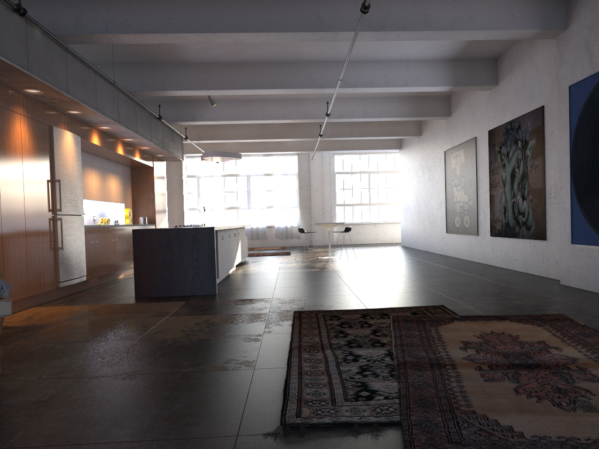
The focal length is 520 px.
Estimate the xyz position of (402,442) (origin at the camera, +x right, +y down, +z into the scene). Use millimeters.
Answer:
(361, 920, 2301)

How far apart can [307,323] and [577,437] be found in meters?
3.02

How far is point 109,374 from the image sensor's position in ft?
11.5

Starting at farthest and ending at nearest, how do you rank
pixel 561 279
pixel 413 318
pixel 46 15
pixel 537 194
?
pixel 537 194
pixel 561 279
pixel 46 15
pixel 413 318

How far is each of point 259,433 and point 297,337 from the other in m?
1.95

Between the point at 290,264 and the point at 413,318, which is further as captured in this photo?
the point at 290,264

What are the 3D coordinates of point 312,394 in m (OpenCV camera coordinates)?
(-0.05, 0.89, 2.91)

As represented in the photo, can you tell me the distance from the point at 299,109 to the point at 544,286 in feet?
24.6

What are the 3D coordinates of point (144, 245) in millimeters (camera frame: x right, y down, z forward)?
(-2489, 141, 7268)

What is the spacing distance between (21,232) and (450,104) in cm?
989

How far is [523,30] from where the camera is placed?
22.7 feet

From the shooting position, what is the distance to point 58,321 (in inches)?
219

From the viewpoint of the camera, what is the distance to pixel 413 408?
2586 mm

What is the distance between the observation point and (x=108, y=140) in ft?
31.4

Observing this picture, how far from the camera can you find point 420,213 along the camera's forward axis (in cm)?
1607

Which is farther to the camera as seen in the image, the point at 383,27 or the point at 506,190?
the point at 506,190

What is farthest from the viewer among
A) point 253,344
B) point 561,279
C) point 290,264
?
point 290,264

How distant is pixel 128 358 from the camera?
3.92 m

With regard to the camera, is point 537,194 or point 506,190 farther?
point 506,190

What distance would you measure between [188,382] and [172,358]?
677mm

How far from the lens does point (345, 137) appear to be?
15513 mm

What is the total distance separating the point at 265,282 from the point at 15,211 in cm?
383

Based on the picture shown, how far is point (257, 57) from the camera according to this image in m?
9.31
